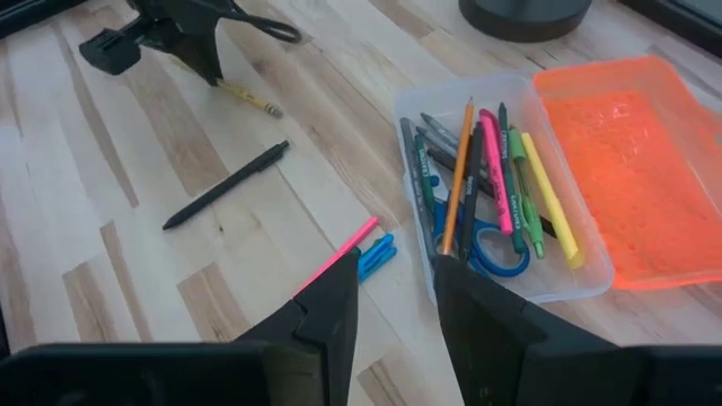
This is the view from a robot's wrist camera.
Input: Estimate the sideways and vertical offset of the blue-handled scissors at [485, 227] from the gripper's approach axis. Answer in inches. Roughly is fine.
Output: Right 4 inches / down 3 inches.
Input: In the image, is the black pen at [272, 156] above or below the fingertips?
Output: In the image, the black pen at [272, 156] is above the fingertips.
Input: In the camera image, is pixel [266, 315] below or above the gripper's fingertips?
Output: In the camera image, pixel [266, 315] is below the gripper's fingertips.
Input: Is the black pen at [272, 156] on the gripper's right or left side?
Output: Left.
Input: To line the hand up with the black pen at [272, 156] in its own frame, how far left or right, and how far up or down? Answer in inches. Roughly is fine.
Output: Left 4 inches / down 1 inch.
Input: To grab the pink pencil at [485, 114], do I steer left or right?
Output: Right.
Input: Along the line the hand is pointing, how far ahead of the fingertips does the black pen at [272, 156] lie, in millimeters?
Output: Approximately 269 millimeters.
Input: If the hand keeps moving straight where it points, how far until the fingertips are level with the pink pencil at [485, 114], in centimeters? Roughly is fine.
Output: Approximately 27 centimeters.
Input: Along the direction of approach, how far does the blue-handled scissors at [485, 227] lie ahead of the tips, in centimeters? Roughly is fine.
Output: Approximately 19 centimeters.
